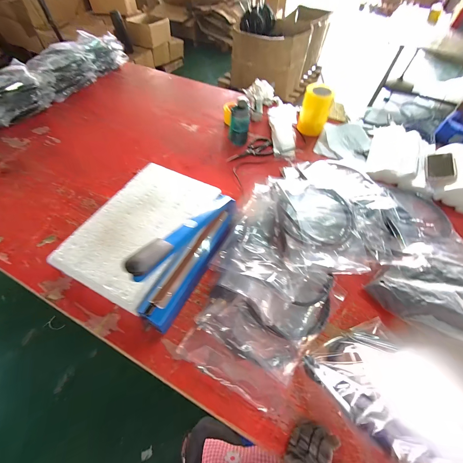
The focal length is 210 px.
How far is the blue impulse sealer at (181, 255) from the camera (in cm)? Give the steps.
Edge pixels: (223, 195), (143, 319)
Physical span ~ 35.8 cm
Span in the image = sqrt((223 - 143)**2 + (319 - 195)**2) = 148 px
Distance from the camera = focal length * physical span / span in the image = 210 * 35.8 / 148 = 50.8 cm
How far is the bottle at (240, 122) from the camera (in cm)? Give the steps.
Edge pixels: (242, 99), (237, 146)
Physical span ~ 19.0 cm
Span in the image = sqrt((242 - 237)**2 + (146 - 99)**2) = 47 px
Distance from the camera = focal length * physical span / span in the image = 210 * 19.0 / 47 = 84.9 cm
